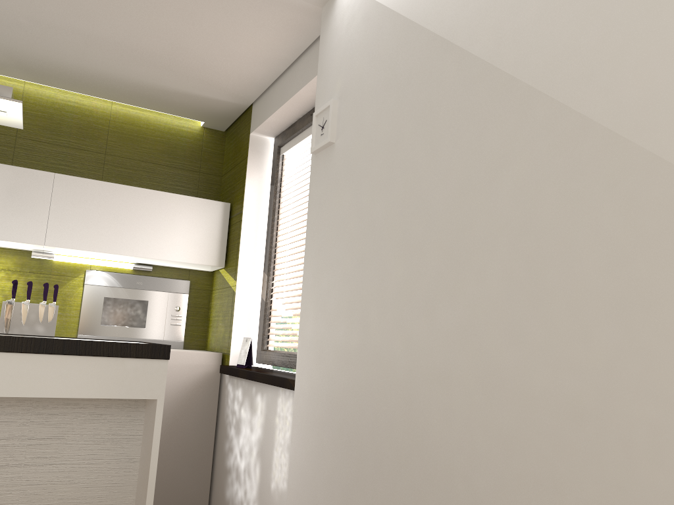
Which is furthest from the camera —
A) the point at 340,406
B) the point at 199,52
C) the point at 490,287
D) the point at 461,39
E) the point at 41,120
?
the point at 41,120

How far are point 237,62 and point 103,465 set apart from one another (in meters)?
2.13

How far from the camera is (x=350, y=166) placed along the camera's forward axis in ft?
7.13

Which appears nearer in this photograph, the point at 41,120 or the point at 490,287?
the point at 490,287

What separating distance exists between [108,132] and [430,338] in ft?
10.1

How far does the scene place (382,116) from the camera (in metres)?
2.01

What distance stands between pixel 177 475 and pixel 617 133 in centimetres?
309

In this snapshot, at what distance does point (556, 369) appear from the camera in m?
1.21

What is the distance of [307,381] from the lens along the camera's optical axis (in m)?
2.26

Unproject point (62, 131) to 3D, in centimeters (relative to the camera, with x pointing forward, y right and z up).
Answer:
(375, -176, 78)

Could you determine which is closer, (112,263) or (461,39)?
(461,39)

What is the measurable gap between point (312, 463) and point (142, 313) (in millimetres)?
2108

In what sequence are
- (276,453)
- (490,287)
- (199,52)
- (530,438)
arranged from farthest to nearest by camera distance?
(199,52)
(276,453)
(490,287)
(530,438)

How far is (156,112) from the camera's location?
405cm

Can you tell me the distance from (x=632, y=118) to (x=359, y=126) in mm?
1154

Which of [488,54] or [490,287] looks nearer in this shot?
[490,287]

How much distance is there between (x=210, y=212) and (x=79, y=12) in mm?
1401

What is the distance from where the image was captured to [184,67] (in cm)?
329

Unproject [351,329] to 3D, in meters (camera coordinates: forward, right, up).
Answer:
(2.01, 0.05, -0.26)

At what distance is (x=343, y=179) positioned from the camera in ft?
7.27

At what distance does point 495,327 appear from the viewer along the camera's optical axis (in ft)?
4.55

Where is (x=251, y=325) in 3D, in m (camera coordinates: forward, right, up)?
(3.61, -0.53, -0.45)

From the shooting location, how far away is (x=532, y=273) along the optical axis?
1309 mm
